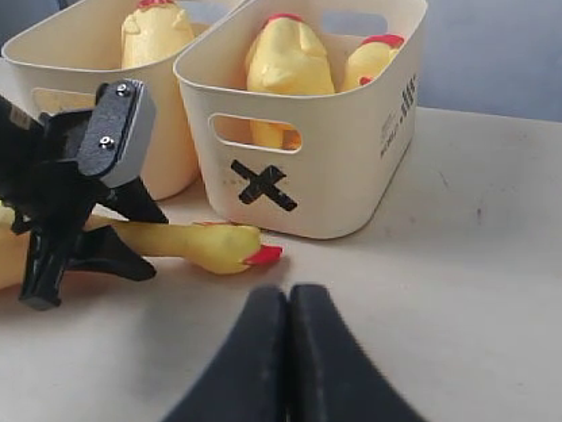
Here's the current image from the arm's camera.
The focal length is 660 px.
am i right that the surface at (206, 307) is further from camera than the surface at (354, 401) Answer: Yes
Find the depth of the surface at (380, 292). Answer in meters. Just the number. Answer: 0.517
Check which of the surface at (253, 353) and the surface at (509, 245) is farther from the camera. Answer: surface at (509, 245)
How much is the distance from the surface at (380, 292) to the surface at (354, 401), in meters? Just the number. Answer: 0.443
